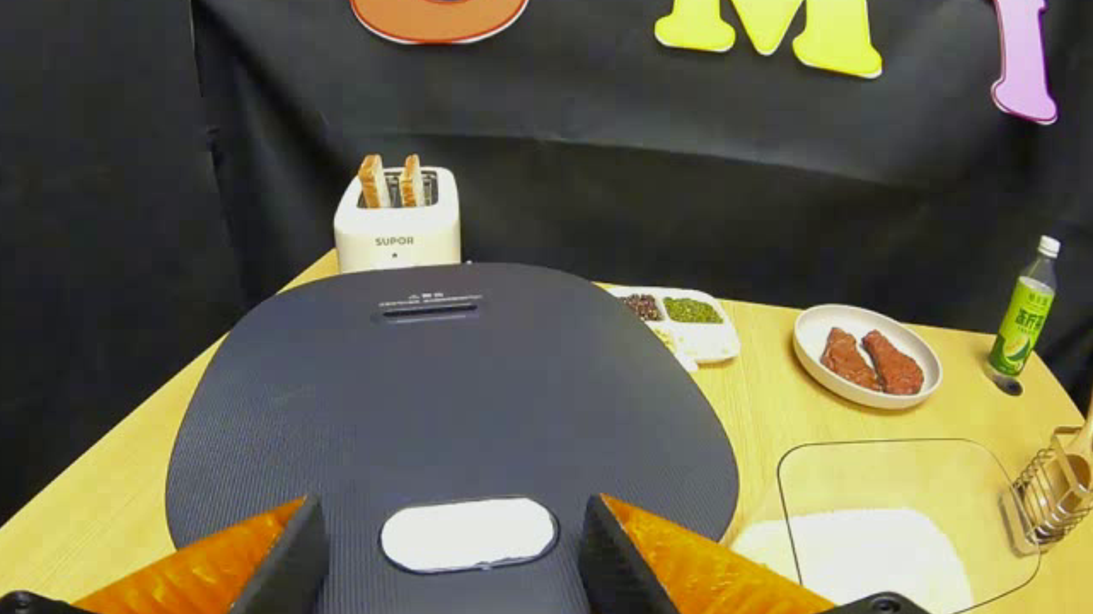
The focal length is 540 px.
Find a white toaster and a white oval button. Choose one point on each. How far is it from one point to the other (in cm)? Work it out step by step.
White toaster: at (399, 220), depth ~ 46.6 cm
White oval button: at (471, 534), depth ~ 13.9 cm
Difference across the image ~ 16.4 cm
Depth difference = 46.6 - 13.9 = 32.7 cm
Straight-line distance = sqrt(difference across the image**2 + depth difference**2) = sqrt(16.4**2 + 32.7**2) = 36.6 cm
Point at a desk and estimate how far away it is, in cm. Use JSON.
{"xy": [104, 510], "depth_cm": 31.6}
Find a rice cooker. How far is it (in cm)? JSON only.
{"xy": [456, 435], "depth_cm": 17.4}
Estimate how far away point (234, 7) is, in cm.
64.4
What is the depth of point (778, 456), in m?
0.372
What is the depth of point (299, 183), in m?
0.808
